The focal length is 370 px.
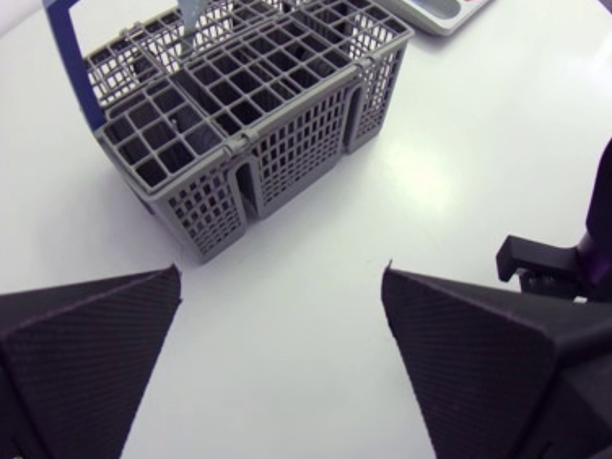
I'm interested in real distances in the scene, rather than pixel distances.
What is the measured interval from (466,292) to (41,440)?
0.086 meters

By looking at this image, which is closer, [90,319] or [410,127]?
[90,319]

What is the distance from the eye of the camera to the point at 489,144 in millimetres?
342

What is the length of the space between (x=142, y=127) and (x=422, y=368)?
194 mm

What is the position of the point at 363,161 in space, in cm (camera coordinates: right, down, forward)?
(5.3, -6.0, 32.7)

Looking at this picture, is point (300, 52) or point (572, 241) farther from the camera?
point (572, 241)

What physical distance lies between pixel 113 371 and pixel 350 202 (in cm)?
26.0

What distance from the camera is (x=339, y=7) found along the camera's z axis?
24.5 cm

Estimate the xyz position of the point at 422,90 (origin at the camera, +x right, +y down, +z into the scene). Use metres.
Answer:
(0.129, -0.148, 0.367)

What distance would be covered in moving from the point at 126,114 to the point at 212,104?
52mm

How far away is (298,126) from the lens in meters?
0.230

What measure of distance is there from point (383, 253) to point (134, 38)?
25.8 centimetres

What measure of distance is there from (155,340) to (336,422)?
0.197 m

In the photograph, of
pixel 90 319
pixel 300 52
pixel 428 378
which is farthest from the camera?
pixel 300 52

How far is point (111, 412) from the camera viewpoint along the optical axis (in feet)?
0.220

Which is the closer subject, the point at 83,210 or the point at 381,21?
the point at 381,21

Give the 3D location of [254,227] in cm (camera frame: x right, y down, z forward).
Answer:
(-4.2, -0.2, 29.8)

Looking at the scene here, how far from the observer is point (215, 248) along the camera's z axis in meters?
0.275

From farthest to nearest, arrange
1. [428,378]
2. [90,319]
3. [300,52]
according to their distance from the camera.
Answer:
[300,52] > [428,378] > [90,319]

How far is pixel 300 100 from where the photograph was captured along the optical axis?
0.200 meters

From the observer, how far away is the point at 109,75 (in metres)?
0.203

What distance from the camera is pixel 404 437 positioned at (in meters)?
0.237

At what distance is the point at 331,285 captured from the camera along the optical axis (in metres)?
0.282
